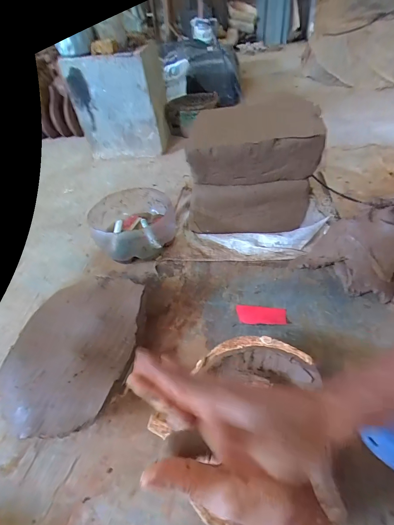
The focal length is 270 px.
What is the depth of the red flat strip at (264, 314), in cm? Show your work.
Endpoints: (236, 314), (286, 318)
Real size ≈ 11.6 cm
Apparent size = sqrt((286 - 236)^2 + (318 - 314)^2) = 50 px
Depth = focal length * real size / apparent size = 270 * 11.6 / 50 = 62.6 cm
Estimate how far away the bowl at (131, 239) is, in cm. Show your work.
Endpoints: (87, 224), (176, 224)
Real size ≈ 27.3 cm
Apparent size = 176 - 87 = 89 px
Depth = focal length * real size / apparent size = 270 * 27.3 / 89 = 82.8 cm
